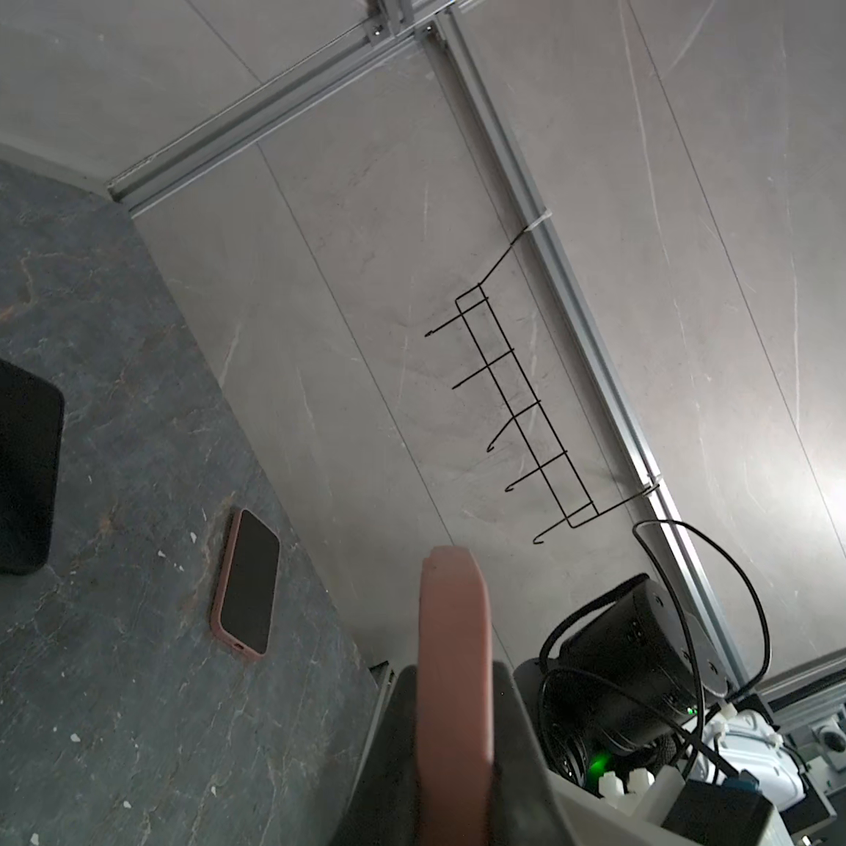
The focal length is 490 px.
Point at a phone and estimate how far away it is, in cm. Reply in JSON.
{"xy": [243, 603], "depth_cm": 51.1}
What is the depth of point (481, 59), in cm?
63.7
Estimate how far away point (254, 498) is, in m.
0.63
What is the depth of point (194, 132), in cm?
64.2
